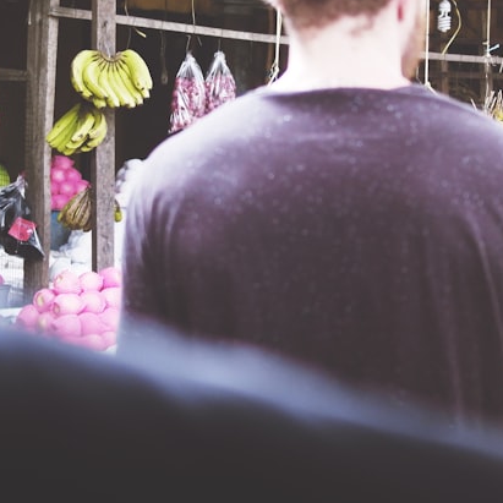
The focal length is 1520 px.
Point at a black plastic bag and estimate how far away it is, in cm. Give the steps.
Position in the image: (15, 222)
Opposite edges: (5, 186), (26, 258)
Apparent span = √((26 - 5)² + (258 - 186)²) = 75 px
Real span ≈ 24.4 cm
Depth = focal length · real span / apparent span = 1520 · 24.4 / 75 = 494.5 cm
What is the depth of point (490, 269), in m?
2.423
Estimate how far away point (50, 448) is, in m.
1.822
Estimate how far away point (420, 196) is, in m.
2.407
